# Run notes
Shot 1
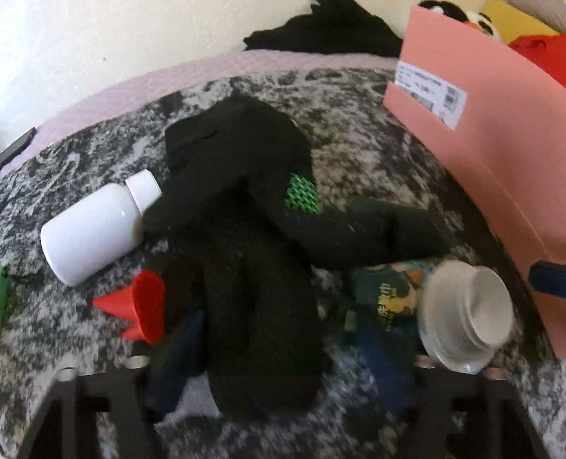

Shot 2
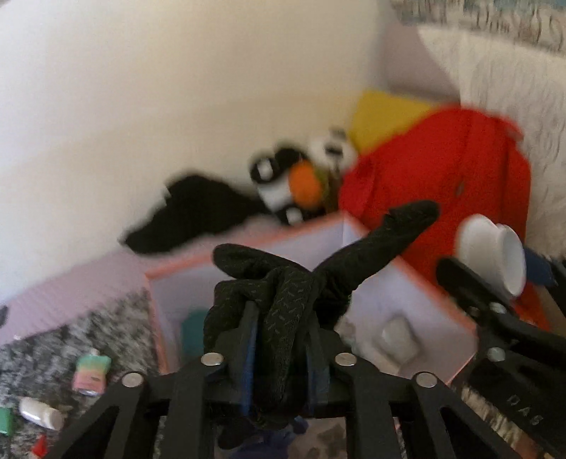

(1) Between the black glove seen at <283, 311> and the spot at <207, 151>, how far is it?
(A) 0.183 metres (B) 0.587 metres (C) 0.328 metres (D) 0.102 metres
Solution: B
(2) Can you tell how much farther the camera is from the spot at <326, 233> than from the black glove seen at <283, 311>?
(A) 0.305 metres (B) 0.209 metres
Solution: A
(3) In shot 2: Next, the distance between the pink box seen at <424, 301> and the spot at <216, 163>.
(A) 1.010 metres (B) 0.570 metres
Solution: B
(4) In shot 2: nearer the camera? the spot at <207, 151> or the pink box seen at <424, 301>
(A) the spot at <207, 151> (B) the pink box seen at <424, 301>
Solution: B
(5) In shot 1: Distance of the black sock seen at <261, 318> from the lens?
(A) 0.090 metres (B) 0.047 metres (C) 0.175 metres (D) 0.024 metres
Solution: A
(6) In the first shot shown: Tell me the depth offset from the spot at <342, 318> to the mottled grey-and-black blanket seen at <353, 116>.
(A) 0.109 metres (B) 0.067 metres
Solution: A
